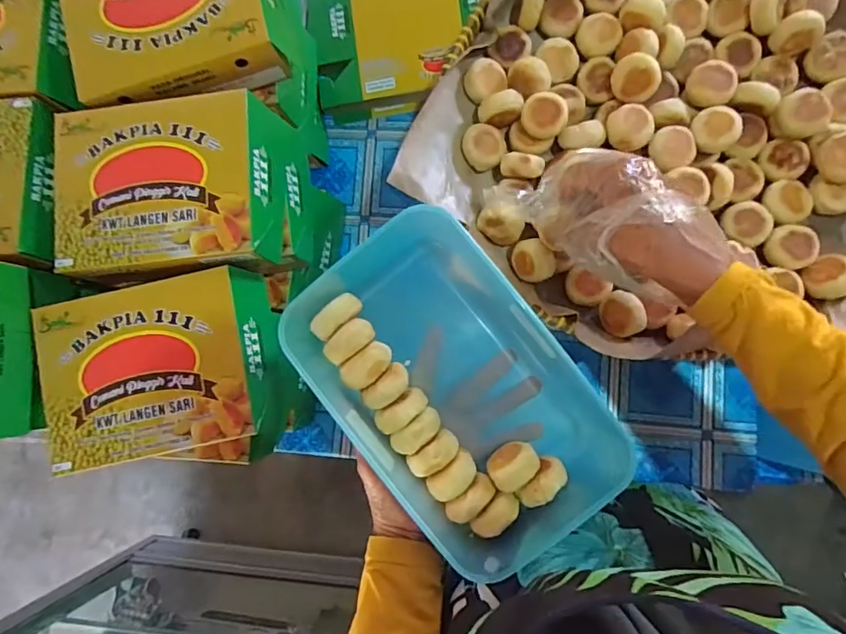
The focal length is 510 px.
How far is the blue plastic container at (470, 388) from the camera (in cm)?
38.3
